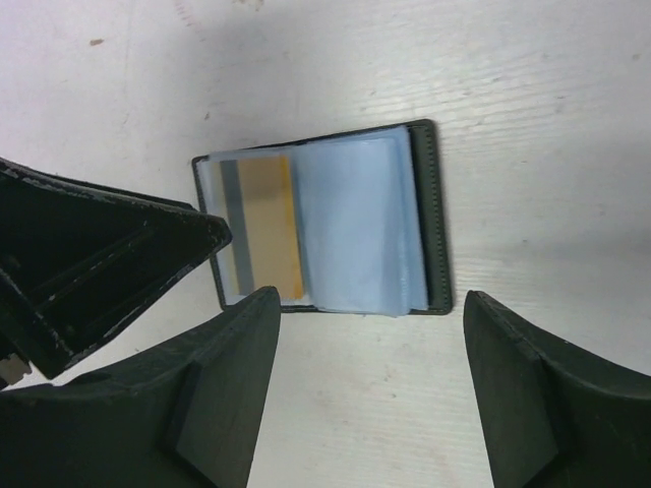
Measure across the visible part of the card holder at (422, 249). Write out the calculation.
Real size ≈ 10.0 cm
Opposite edges: (313, 138), (332, 310)
Size in pixels = √((332 - 313)² + (310 - 138)²) = 173 px
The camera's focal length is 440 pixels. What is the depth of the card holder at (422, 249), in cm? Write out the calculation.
Distance from the camera = focal length · real size / size in pixels = 440 · 10.0 / 173 = 25.4 cm
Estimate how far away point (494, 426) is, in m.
0.110
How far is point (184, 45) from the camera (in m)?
0.269
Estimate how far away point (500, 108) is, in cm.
21.4
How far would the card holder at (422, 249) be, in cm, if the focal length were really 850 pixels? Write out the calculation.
Distance from the camera = focal length · real size / size in pixels = 850 · 10.0 / 173 = 49.1 cm
